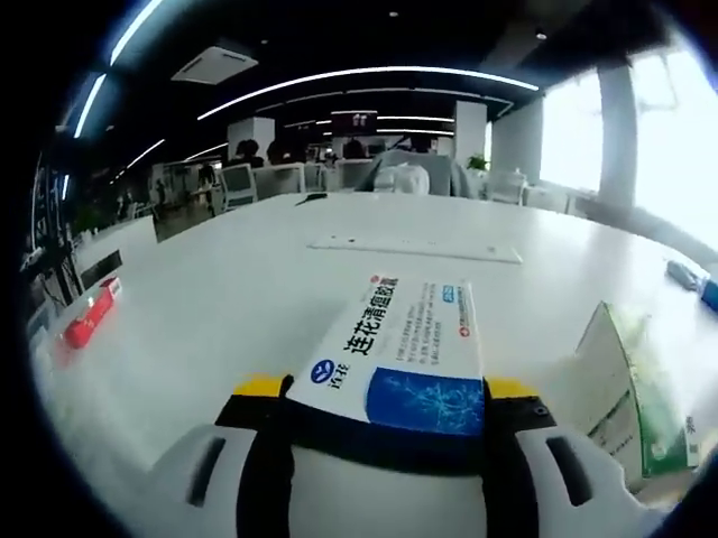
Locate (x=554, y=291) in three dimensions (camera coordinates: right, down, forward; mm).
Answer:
(189, 21, 216)

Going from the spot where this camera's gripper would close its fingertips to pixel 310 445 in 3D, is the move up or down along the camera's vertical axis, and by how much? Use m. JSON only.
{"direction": "down", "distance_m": 0.025}

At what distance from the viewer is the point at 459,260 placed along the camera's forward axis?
0.29 meters

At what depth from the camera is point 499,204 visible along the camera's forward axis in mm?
757

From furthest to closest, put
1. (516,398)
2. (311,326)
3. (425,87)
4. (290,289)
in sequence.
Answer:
(425,87)
(290,289)
(311,326)
(516,398)

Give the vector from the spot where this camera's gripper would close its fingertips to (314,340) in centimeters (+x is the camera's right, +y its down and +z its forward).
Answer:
(-6.0, -0.8, 3.0)

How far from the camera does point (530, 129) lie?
335.3 cm

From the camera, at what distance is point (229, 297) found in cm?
20.2

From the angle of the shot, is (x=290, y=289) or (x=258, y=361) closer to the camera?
(x=258, y=361)

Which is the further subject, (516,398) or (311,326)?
(311,326)

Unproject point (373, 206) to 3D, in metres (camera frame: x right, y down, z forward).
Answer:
(-0.030, -0.171, 0.598)

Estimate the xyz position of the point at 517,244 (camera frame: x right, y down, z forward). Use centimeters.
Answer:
(22.2, -4.7, 35.3)

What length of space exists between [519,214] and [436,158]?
0.82m

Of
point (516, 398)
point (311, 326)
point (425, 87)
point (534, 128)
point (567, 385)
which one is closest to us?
point (516, 398)

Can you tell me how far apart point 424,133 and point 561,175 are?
338.7 centimetres

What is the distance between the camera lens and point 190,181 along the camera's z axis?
344.7cm

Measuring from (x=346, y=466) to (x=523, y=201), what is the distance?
3385 mm

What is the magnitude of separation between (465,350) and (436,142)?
19.556 feet

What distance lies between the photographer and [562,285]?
23.0 cm

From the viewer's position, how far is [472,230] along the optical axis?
16.28 inches

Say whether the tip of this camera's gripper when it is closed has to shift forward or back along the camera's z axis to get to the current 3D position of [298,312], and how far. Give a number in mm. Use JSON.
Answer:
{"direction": "forward", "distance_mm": 60}

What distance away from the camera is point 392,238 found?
359mm

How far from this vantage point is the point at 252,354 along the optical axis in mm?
139

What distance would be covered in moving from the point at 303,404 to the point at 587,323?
0.24m

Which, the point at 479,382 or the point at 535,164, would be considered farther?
the point at 535,164

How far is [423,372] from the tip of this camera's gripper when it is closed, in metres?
0.03

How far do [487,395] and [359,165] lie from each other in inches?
92.64
